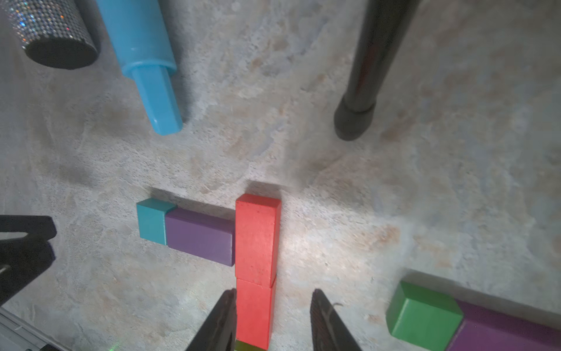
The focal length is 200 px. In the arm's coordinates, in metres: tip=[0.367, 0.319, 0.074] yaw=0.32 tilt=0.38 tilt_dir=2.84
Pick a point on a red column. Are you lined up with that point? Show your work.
Red column: pixel (256, 240)
Where the gripper would land: (297, 237)
Error right in the picture: about -0.027 m
Error up in the picture: about 0.002 m
Picture right, in the arm's axes = (cos(yaw), sin(yaw)) = (cos(0.32), sin(0.32)) = (0.949, 0.315)
Picture up, in the arm's axes = (-sin(yaw), cos(yaw)) = (-0.315, 0.949)
Move = error right * picture right + error up * picture up = -0.027 * (0.949, 0.315) + 0.002 * (-0.315, 0.949) = (-0.026, -0.007) m
Target = tip + move = (0.367, 0.319) + (-0.026, -0.007) = (0.341, 0.312) m
Distance to move = sqrt((-0.026)^2 + (-0.007)^2) = 0.027 m
Lined up (within 0.02 m)? 0.027 >= 0.02, so no
